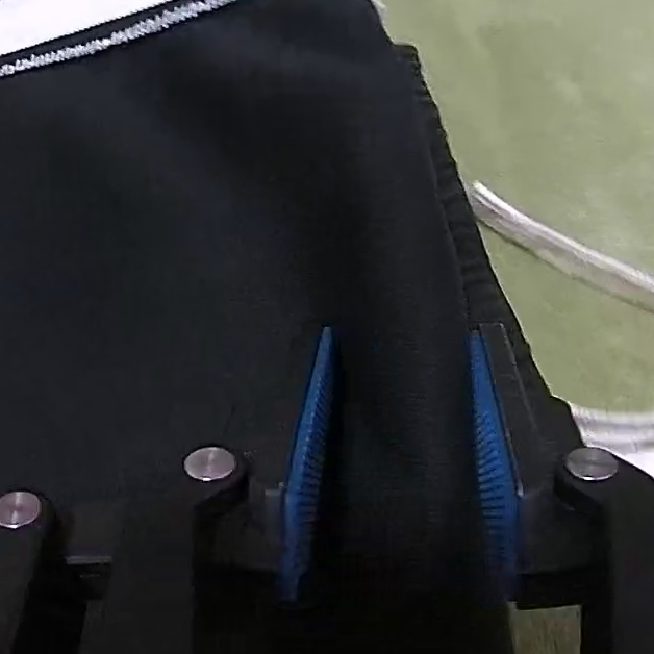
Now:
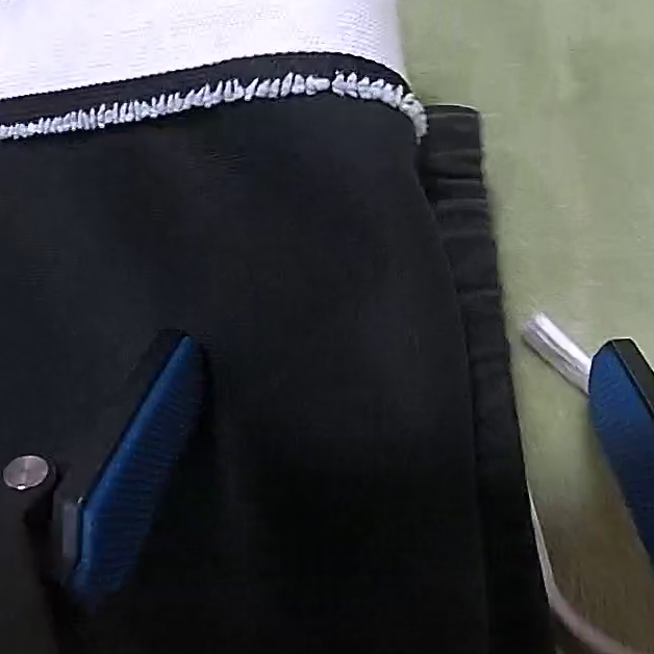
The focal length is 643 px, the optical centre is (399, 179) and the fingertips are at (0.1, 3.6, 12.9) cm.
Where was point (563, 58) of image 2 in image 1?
[476, 37]
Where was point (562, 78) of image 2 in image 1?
[476, 51]
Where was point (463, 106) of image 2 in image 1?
[411, 46]
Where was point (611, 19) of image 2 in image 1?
[513, 8]
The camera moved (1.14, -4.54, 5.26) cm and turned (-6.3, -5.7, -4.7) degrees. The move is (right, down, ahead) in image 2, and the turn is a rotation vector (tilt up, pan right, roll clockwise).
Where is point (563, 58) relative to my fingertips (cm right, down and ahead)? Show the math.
Match in image 1: (476, 37)
Lens distortion: small
With the camera's turn undone = (476, 37) rotated by (6.3, 5.7, 4.7) degrees = (560, -33)
Shift in y = -33 - 58 = -91 px
Pixels from centre = -33 - 179 = -212 px
Depth = (focal length * move down - pixels from centre * move ahead) / shift = (643 * (-4.54) - (-212) * 5.26) / (-91) = (-2919.22 - (-1115.12)) / (-91) = -1804.1 / (-91) = 19.8 cm
Right of the camera: about 5.3 cm
Down from the camera: about -3.9 cm
Offset = (right, down, depth) - fingertips = (5.3, -3.9, 19.8) - (0.1, 3.6, 12.9) = (5.2, -7.5, 6.9) cm
Between the fingers? no
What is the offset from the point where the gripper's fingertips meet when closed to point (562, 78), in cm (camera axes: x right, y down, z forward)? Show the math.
Match in image 1: (476, 51)
Lens distortion: small
With the camera's turn undone = (476, 51) rotated by (6.3, 5.7, 4.7) degrees = (559, -18)
Shift in y = -18 - 78 = -96 px
Pixels from centre = -18 - 179 = -197 px
Depth = (focal length * move down - pixels from centre * move ahead) / shift = (643 * (-4.54) - (-197) * 5.26) / (-96) = (-2919.22 - (-1036.22)) / (-96) = -1883 / (-96) = 19.6 cm
Right of the camera: about 5.2 cm
Down from the camera: about -3.2 cm
Offset = (right, down, depth) - fingertips = (5.2, -3.2, 19.6) - (0.1, 3.6, 12.9) = (5.1, -6.8, 6.7) cm
Between the fingers? no
